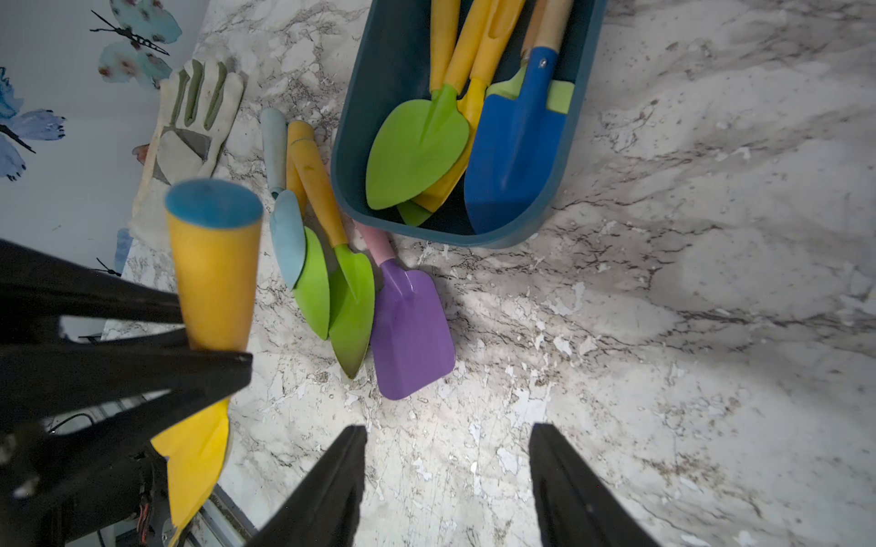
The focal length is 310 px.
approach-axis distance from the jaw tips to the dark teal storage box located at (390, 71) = 23.0 centimetres
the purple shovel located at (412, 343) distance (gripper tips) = 14.9 centimetres
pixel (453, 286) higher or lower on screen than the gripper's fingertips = Higher
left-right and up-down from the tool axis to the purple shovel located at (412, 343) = 2.3 centimetres to the left, 6.7 centimetres down
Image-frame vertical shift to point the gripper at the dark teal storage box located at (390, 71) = Up
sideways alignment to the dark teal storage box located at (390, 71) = 4.2 centimetres to the left
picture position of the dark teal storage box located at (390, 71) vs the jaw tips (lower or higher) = Higher
